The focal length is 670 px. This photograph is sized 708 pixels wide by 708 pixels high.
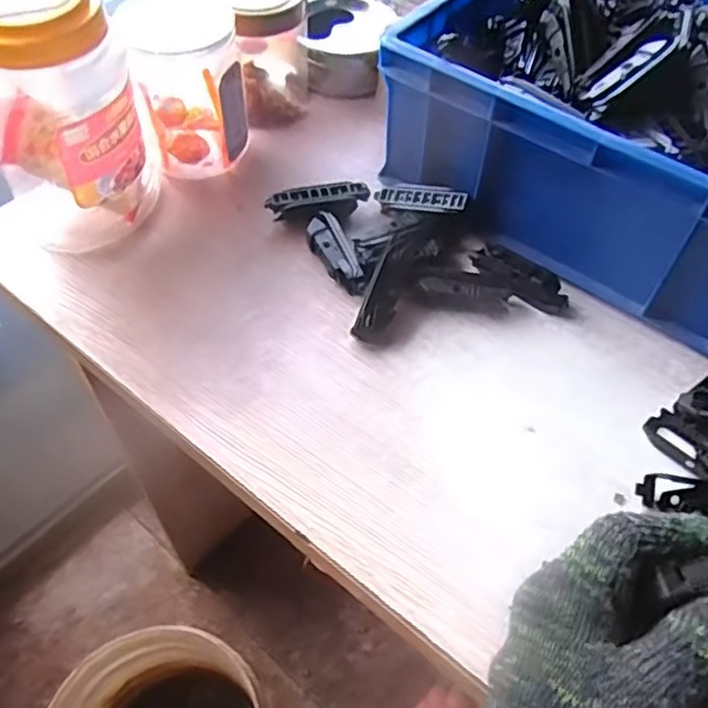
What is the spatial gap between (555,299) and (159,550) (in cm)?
89.4

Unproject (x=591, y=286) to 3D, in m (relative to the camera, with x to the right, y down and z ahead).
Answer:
(0.177, -0.050, 0.494)

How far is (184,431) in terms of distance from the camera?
416mm

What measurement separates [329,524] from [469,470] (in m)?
0.093

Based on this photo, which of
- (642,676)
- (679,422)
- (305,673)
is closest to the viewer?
(642,676)

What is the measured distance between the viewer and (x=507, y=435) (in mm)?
424

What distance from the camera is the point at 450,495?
0.399 meters

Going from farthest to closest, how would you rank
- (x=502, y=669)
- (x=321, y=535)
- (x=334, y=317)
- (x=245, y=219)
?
1. (x=245, y=219)
2. (x=334, y=317)
3. (x=321, y=535)
4. (x=502, y=669)

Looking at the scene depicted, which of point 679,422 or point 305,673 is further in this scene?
point 305,673

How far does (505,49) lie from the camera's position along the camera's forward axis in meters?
0.489

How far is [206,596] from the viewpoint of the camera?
1102mm

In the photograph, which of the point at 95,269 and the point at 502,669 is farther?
the point at 95,269

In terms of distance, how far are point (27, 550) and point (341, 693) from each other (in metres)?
0.576

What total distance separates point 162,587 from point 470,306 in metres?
0.862

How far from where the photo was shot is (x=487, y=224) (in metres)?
0.505

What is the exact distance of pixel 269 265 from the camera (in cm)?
50.1

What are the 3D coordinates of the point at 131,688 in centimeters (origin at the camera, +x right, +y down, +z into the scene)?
(-31.3, 47.0, 93.6)

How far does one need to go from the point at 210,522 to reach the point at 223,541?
0.133 ft

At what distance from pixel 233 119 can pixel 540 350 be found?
29.3cm

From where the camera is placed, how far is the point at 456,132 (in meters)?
0.469

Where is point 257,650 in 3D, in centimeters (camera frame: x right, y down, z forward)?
(-15.2, 46.6, 104.6)

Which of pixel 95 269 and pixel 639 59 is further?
pixel 95 269

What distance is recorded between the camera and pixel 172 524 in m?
1.151
